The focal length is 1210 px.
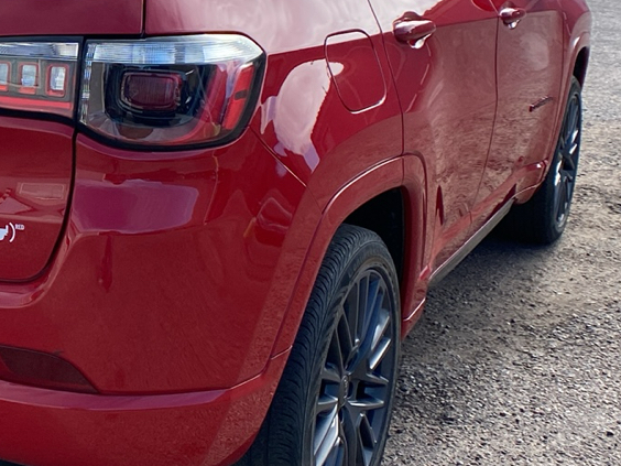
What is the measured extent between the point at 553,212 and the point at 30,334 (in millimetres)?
3457

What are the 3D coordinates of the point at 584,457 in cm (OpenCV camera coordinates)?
(74, 61, 358)

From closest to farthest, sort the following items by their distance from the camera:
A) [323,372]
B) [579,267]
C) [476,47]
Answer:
[323,372], [476,47], [579,267]

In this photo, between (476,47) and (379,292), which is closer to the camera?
(379,292)

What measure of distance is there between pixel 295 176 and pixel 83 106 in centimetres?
47

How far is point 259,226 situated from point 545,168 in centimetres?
276

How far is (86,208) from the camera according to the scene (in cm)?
215

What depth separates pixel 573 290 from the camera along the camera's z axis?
4940 mm

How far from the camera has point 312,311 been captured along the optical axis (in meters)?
2.63

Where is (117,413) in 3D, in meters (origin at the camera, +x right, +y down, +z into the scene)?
(-0.36, 0.34, 2.27)

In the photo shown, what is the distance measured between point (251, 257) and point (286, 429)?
46cm

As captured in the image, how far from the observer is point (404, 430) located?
3.63m

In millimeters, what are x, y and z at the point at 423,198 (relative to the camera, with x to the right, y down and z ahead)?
(282, -90, 3204)

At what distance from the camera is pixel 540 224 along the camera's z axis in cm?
526

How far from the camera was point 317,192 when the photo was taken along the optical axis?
2487mm

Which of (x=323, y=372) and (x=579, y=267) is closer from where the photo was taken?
(x=323, y=372)

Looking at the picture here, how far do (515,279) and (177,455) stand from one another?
2858mm

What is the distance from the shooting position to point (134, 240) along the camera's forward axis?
217 cm

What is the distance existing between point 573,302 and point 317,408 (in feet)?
7.40

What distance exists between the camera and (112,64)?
2.14 metres

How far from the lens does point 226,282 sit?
230cm

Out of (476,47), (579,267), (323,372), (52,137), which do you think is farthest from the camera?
(579,267)

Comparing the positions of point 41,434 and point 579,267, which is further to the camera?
point 579,267
